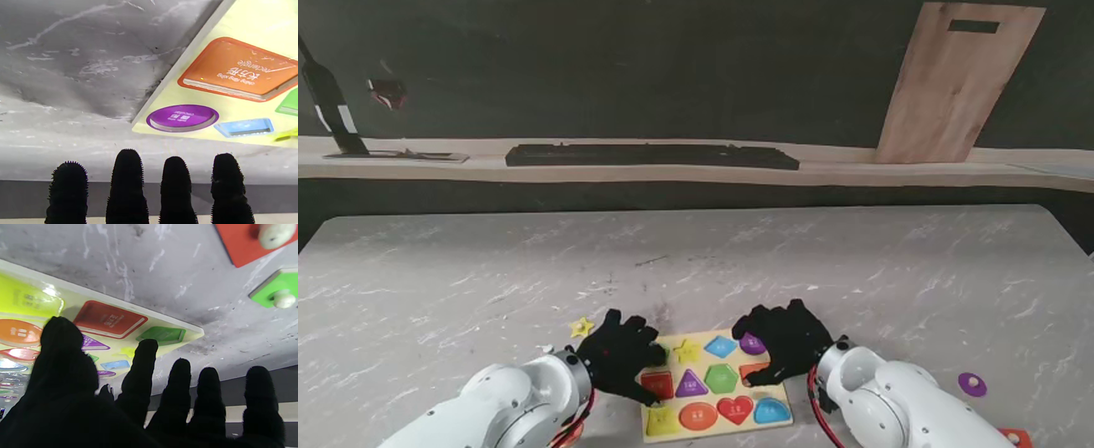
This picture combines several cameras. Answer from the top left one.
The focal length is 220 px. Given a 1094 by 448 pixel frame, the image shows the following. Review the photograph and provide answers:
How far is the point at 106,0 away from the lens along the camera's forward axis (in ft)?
0.247

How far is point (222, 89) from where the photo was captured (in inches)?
4.60

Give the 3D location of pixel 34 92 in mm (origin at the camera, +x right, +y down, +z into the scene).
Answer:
(-61, -10, 129)

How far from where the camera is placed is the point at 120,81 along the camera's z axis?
119 mm

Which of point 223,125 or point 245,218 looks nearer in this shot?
point 245,218

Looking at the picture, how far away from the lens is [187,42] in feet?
0.298

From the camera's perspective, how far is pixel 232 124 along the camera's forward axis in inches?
6.48

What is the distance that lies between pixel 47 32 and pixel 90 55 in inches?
0.69

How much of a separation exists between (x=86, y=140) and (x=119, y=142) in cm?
2.9

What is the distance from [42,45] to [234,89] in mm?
91

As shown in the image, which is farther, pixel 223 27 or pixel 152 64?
pixel 152 64

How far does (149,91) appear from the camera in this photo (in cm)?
12.7

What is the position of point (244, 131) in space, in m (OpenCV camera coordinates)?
(0.081, 0.016, 0.179)

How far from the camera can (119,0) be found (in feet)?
0.246

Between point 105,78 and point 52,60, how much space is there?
0.93 inches

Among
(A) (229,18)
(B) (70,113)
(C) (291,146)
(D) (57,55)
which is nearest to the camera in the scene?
(A) (229,18)

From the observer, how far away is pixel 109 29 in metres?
0.087

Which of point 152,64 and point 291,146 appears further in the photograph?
point 291,146

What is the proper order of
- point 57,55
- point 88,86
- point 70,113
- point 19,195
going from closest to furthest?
1. point 57,55
2. point 88,86
3. point 70,113
4. point 19,195

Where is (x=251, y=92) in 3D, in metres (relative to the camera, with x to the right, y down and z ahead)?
(0.057, -0.011, 0.119)

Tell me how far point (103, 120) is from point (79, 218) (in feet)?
0.266

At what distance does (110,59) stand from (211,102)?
63 mm

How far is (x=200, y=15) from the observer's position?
78 millimetres
